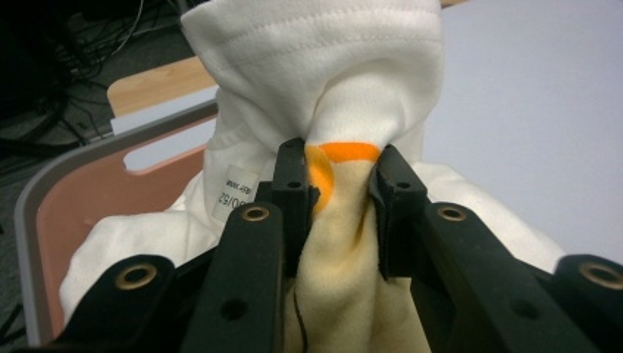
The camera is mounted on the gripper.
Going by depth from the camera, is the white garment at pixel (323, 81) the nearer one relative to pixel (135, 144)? yes
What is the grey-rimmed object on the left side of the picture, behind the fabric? A pinkish-brown bin or basket
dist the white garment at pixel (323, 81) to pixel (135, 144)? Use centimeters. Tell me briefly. The distance separating the white garment at pixel (323, 81) and pixel (135, 144) is roughly 17.8 cm.
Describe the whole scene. Black gripper fingers reach in from the bottom and pinch a bunched white garment that has pale yellow and orange areas and a small printed label. Behind it on the left is a pinkish-brown container with a grey rim, and a pale flat surface fills the upper right. Dark cables lie on the floor in the upper left.
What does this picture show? A black two-fingered gripper is pinching a white garment with pale yellow and orange areas.
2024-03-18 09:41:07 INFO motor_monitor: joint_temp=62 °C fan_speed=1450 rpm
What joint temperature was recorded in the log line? The recorded joint temperature was 62 °C.
